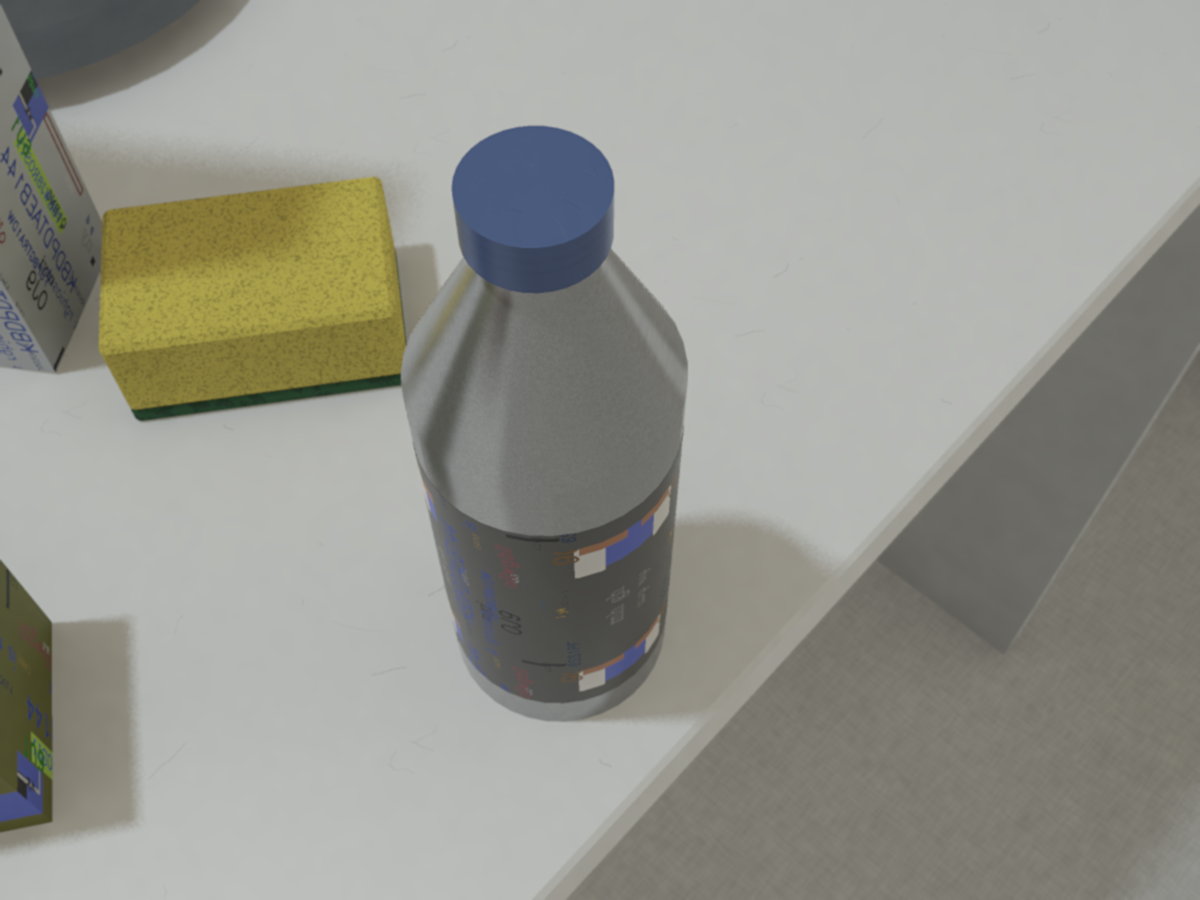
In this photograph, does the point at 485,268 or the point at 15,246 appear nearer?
the point at 485,268

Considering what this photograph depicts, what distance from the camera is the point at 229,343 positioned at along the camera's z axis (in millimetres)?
427

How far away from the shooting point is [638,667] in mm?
391

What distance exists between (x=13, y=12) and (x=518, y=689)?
36.5cm

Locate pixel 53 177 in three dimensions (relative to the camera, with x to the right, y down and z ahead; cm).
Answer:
(-17.7, -8.8, 44.6)

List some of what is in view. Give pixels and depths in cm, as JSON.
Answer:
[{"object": "sponge", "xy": [251, 298], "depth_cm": 43.1}]

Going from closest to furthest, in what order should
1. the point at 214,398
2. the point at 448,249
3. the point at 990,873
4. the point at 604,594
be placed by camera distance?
the point at 604,594 < the point at 214,398 < the point at 448,249 < the point at 990,873

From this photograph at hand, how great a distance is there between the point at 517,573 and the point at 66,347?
9.07 inches

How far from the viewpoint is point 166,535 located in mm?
433

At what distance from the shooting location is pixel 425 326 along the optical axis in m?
0.29

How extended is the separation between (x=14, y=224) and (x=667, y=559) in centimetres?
23.2

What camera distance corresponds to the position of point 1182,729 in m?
1.17

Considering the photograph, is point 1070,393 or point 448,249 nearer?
point 448,249

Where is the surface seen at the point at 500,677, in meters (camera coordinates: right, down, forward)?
(-0.028, 0.063, 0.383)

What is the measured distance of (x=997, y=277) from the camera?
19.15 inches

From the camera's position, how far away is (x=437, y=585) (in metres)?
0.42

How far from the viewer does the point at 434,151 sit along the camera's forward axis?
1.701ft

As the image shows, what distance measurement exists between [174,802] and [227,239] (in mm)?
176
